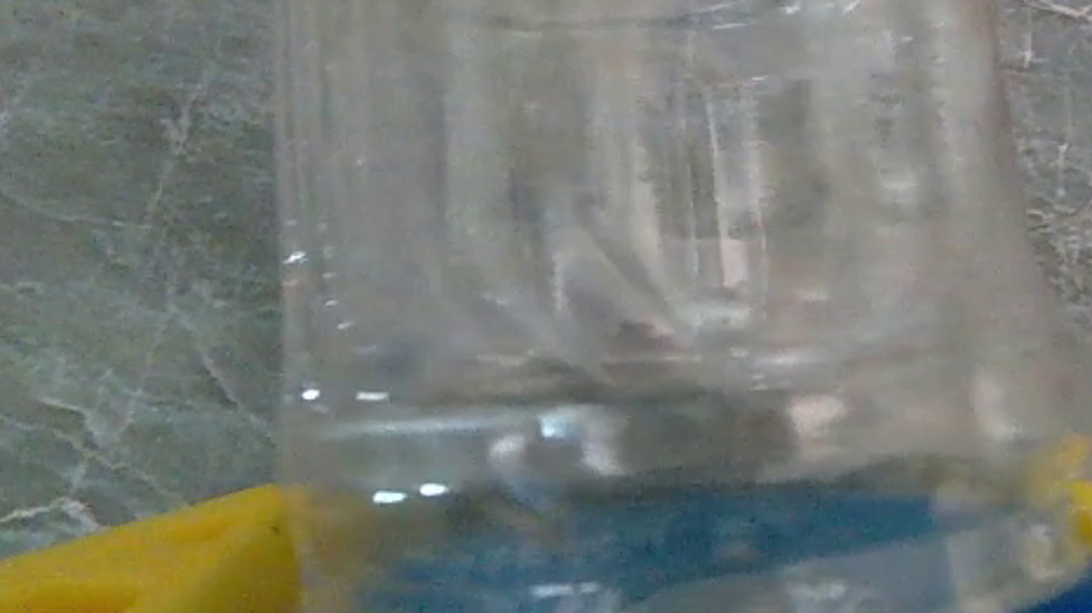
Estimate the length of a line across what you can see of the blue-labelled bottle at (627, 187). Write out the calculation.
Actual size ~ 9.0 cm
Opposite edges: (282, 187), (1018, 187)
Apparent size = 1018 - 282 = 736 px
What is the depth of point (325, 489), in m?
0.098
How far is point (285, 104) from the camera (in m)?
0.112
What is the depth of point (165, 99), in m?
0.112
